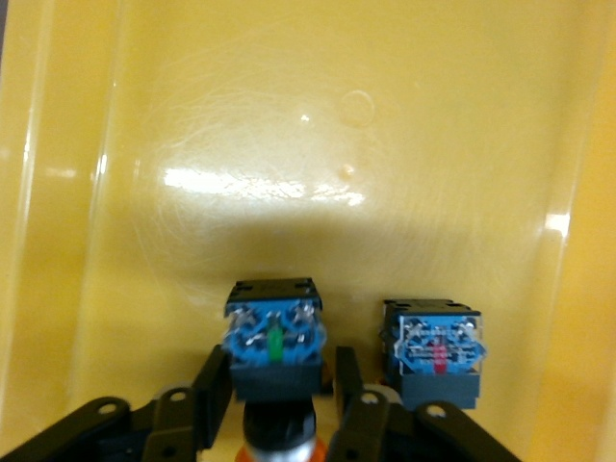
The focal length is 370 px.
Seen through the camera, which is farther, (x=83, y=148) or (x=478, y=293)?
(x=478, y=293)

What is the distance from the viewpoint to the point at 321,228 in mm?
169

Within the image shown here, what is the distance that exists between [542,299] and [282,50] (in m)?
0.168

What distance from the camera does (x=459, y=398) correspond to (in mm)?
146

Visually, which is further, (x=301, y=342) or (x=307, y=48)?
(x=307, y=48)

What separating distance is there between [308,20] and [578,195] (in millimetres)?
150

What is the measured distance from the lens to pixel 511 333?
0.582 ft

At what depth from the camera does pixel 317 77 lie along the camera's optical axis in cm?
16.7

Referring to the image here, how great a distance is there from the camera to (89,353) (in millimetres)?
164

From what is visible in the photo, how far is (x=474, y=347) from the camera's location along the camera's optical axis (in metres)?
0.147

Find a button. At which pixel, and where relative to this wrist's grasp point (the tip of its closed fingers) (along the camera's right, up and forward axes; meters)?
[274, 337], offset (-0.002, 0.023, -0.032)

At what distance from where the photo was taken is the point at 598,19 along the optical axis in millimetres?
173

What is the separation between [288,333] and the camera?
0.132 metres

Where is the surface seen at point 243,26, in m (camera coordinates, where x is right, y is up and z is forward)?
(-0.030, 0.091, 0.164)

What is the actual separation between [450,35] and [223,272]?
0.150 m

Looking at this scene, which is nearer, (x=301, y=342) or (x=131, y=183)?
(x=301, y=342)

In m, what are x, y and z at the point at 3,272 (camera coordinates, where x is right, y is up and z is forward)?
(-0.116, -0.015, 0.140)

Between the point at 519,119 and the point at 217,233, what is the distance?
0.150 meters
